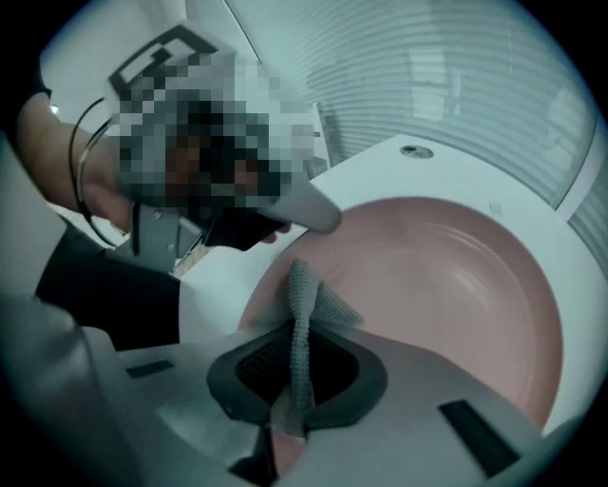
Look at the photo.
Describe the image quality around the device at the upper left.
Heavily pixelated
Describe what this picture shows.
A gripper holds a twisted grey textured cloth over a round pink surface with a white surround, while a person's arm with a second device, partly pixelated, reaches in from the left.
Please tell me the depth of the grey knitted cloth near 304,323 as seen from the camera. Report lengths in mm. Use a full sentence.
The photo places the grey knitted cloth near 304,323 at a depth of 95 millimetres.
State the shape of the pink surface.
Round
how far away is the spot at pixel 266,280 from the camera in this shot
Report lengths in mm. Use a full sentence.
The spot at pixel 266,280 lies at roughly 123 millimetres from the camera.
